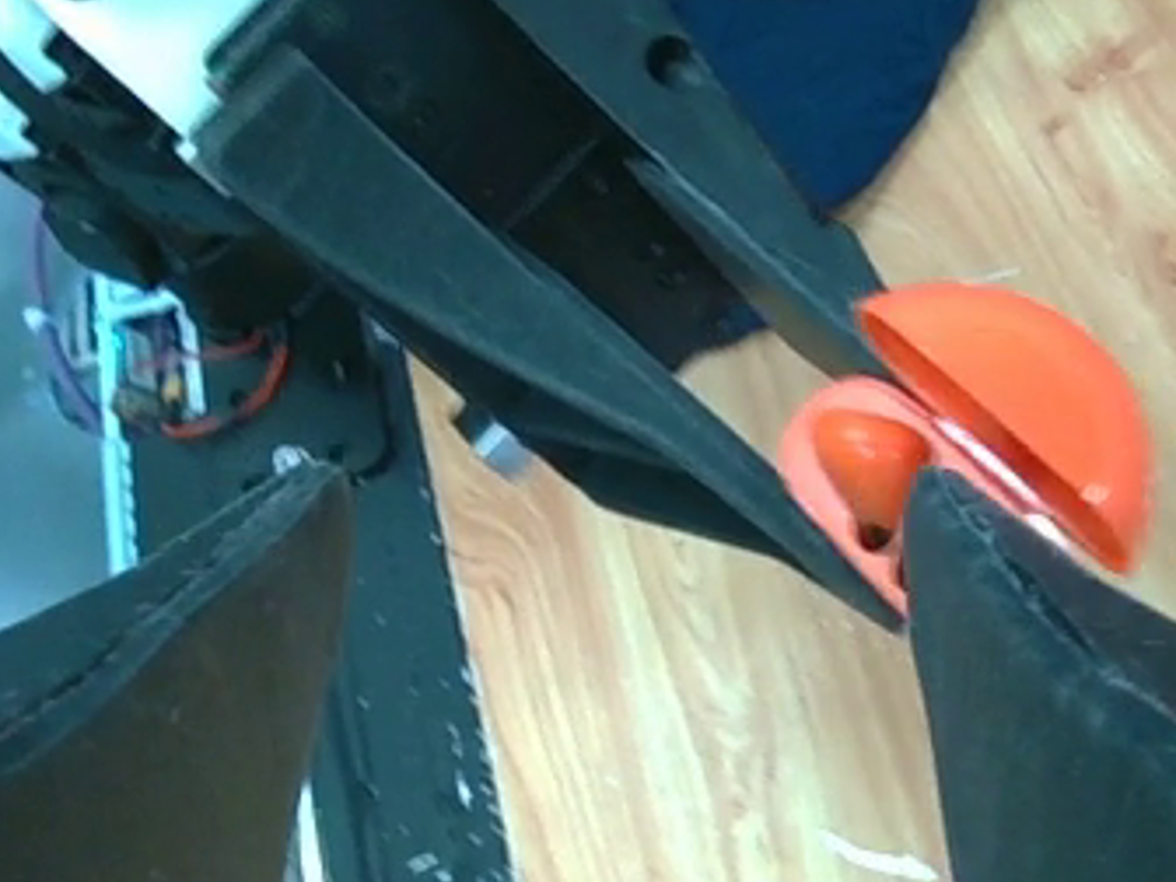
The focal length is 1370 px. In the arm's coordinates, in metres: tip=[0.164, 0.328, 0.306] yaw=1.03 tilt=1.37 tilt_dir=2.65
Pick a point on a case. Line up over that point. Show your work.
Case: at (992, 418)
Spot straight below the gripper: (888, 851)
Gap right in the image ≈ 0.041 m
Gap up in the image ≈ 0.013 m
Image right, in the arm's axes = (cos(yaw), sin(yaw)) = (cos(1.03), sin(1.03)) = (0.515, 0.857)
Image up, in the arm's axes = (-sin(yaw), cos(yaw)) = (-0.857, 0.515)
Move = gap right · image right + gap up · image up = 0.041 · (0.515, 0.857) + 0.013 · (-0.857, 0.515) = (0.010, 0.042) m
New position = tip + move = (0.164, 0.328) + (0.010, 0.042) = (0.174, 0.370) m
Distance to move = √(0.010² + 0.042²) = 0.043 m
Lined up to begin with (within 0.02 m)? 0.043 ≥ 0.02, so no
